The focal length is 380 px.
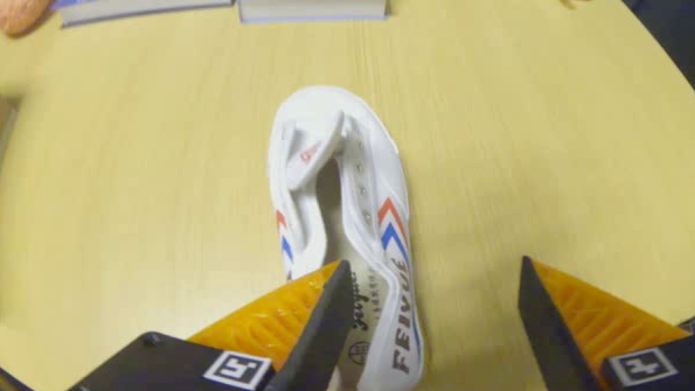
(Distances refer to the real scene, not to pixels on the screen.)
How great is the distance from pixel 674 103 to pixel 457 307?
0.375 metres

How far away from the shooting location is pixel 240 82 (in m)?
0.330

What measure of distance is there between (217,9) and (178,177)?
25.3 centimetres

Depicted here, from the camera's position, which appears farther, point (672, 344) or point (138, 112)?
point (138, 112)

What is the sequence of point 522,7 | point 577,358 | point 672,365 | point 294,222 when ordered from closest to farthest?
point 672,365 → point 577,358 → point 294,222 → point 522,7

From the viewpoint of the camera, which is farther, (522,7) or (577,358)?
(522,7)

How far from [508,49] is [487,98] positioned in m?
0.099

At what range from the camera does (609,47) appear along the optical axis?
0.365 metres

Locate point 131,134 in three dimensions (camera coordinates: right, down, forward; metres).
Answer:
(-0.196, -0.048, 0.300)

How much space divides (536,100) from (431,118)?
110 mm

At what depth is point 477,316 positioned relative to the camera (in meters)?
0.224

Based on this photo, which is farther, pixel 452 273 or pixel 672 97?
pixel 672 97

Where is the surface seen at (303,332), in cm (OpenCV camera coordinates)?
(-1.6, 4.8, 11.1)

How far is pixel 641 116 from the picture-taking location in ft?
0.999

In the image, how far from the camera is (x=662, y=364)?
57mm

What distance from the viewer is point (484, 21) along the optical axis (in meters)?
0.382

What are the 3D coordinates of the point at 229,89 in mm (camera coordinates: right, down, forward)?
(-111, -103, 326)

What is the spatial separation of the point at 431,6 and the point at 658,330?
443 mm

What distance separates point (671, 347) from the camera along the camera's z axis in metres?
0.062

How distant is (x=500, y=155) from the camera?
11.18 inches

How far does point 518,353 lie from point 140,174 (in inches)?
12.06

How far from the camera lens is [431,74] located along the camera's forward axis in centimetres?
33.4

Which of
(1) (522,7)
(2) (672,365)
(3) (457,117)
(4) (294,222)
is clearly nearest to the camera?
(2) (672,365)
